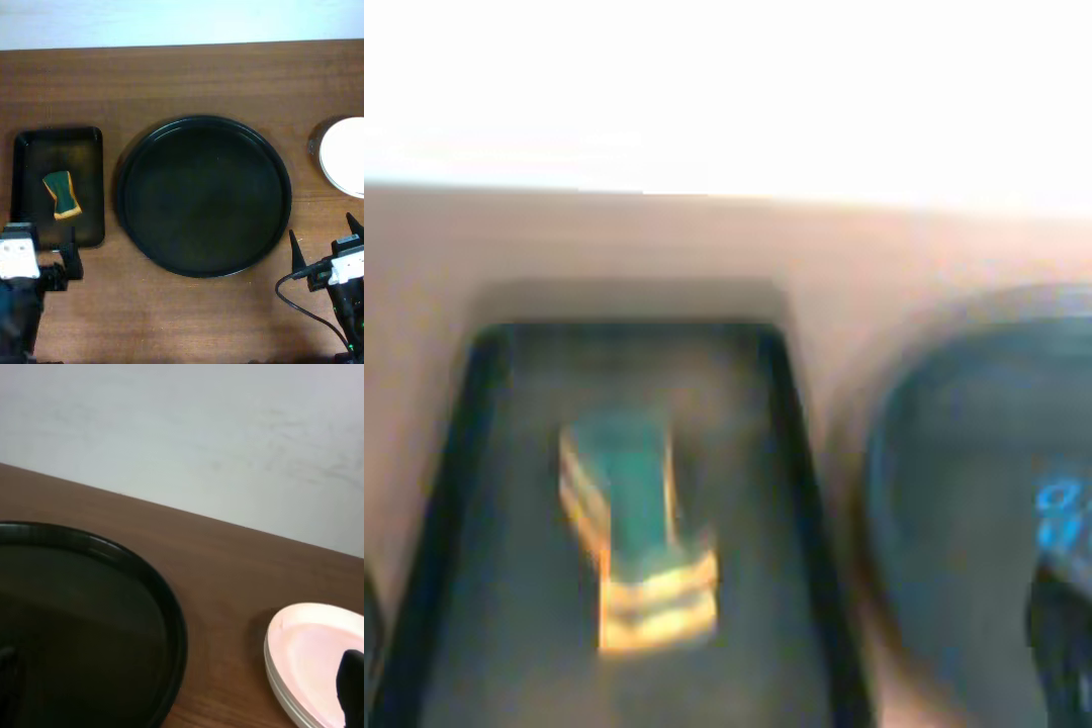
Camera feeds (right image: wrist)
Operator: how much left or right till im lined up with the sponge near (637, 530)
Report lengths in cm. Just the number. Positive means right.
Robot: -3.2
